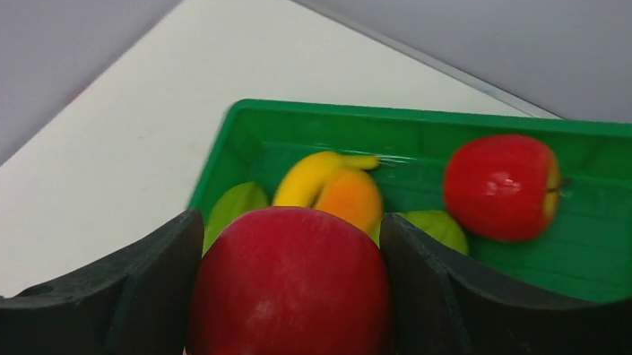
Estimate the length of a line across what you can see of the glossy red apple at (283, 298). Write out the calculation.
Real size ~ 5.9 cm
Edges: (192, 298), (392, 298)
Size in the image = 392 - 192 = 200 px
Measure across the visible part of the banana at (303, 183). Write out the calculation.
Real size ~ 8.4 cm
Edges: (272, 202), (352, 155)
Size in the image = sqrt((352 - 272)**2 + (202 - 155)**2) = 93 px
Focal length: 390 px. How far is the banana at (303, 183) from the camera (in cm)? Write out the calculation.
Depth = focal length * real size / size in the image = 390 * 8.4 / 93 = 35.2 cm
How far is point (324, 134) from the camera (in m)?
0.379
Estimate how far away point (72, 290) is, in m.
0.074
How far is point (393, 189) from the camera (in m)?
0.354
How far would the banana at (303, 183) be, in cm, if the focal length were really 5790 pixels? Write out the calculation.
Depth = focal length * real size / size in the image = 5790 * 8.4 / 93 = 523.0 cm
